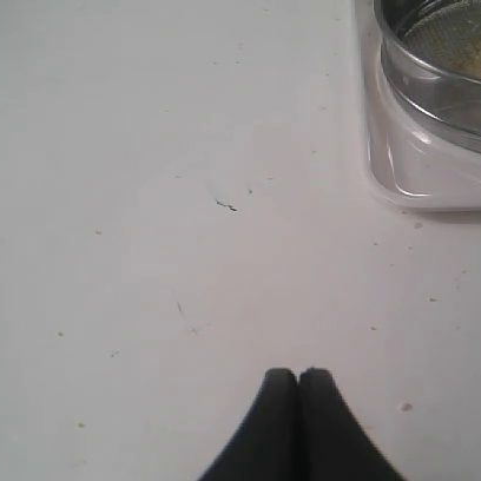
- the sieve in-plane TCP correction: 10 centimetres right, 7 centimetres up
- the sieve approach-axis distance ahead of gripper: 34 centimetres
